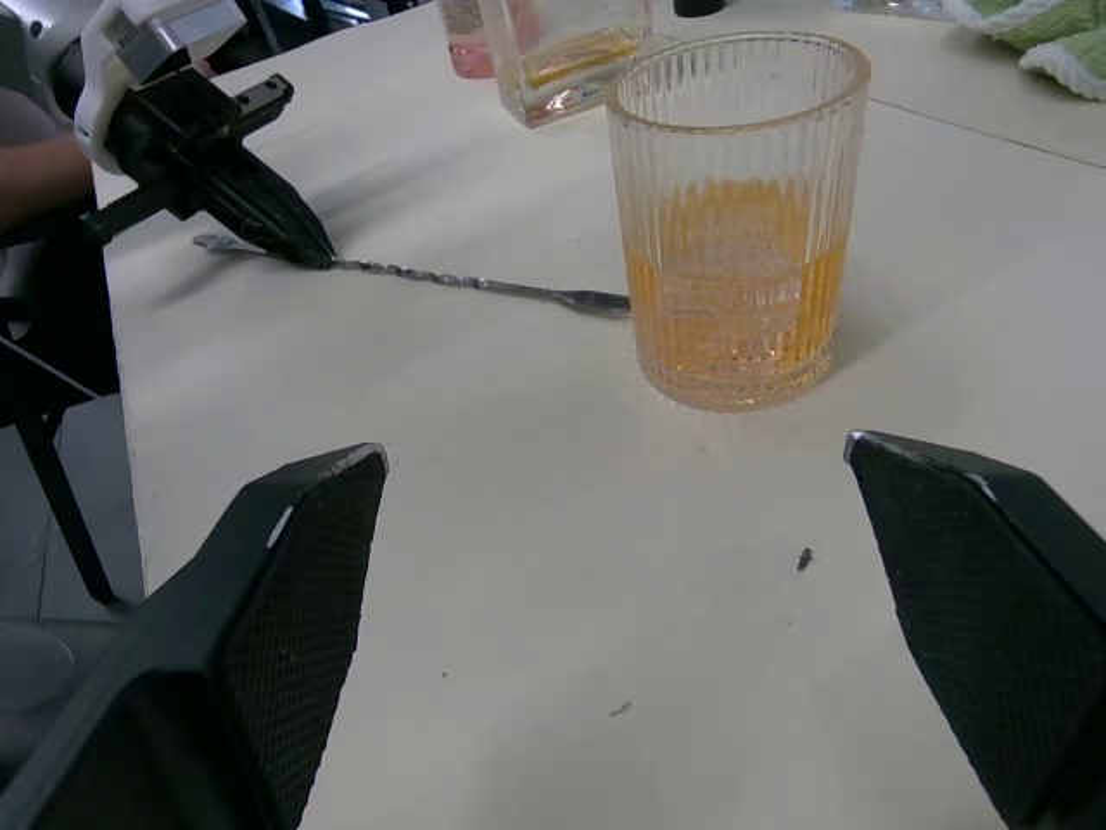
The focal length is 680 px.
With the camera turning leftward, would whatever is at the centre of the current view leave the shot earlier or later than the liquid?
Later
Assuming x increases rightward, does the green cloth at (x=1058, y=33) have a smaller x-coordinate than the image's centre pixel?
No
